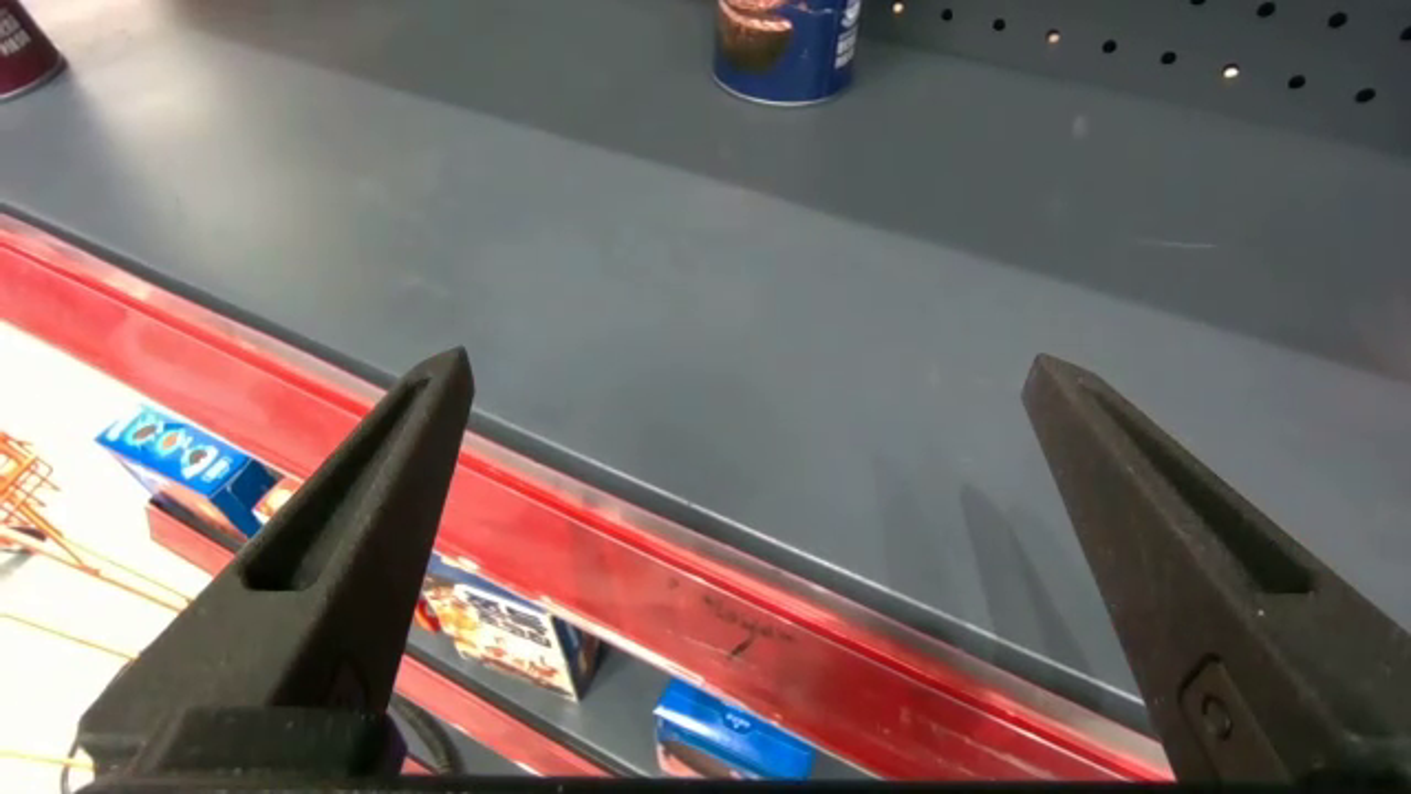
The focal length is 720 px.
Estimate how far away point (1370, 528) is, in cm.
19.4
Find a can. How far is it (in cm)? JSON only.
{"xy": [785, 40], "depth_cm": 29.8}
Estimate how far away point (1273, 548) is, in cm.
8.2
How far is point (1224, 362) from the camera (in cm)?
22.8
